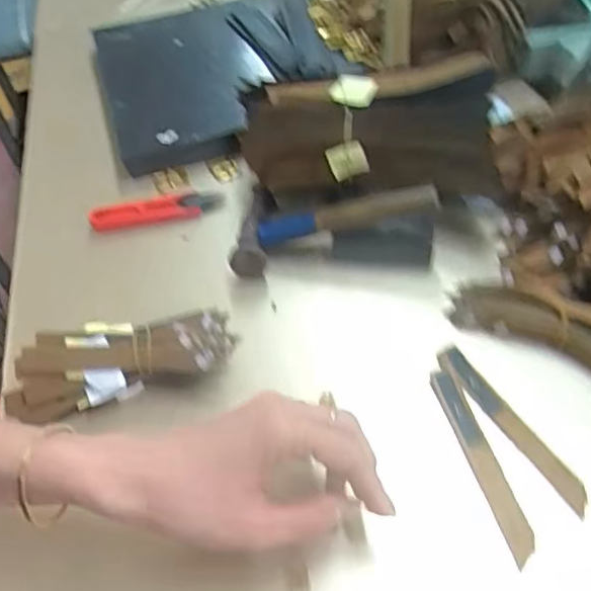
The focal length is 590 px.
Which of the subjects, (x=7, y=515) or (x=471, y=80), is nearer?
(x=7, y=515)

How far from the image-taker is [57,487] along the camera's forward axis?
288 millimetres

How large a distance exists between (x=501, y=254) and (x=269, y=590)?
291 millimetres

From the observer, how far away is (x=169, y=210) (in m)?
0.52

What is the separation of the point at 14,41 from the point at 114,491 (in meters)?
1.31

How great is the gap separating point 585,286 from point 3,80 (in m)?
1.62

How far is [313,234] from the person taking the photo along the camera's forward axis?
0.46m

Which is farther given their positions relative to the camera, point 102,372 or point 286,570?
point 102,372

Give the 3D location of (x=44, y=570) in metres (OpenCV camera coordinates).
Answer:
(-0.139, 0.152, 0.327)

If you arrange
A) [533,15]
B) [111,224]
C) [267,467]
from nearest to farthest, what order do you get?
[267,467]
[111,224]
[533,15]

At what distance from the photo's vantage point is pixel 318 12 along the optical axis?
691mm

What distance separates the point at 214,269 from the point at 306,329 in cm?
10.9

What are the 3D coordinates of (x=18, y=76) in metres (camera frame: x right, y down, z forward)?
(-1.079, -0.854, 2.299)

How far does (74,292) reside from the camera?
52.5 cm

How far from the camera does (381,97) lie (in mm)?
480

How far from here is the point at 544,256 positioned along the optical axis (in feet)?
1.40

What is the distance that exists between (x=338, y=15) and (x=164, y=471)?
1.932ft

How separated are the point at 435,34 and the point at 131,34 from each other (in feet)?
1.20

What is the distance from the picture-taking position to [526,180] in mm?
456

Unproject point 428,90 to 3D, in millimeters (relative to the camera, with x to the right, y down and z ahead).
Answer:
(105, -162, 464)

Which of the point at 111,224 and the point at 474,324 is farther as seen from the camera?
the point at 111,224

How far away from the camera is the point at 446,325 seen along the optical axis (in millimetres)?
413

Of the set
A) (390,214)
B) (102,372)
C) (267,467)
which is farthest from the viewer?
(390,214)
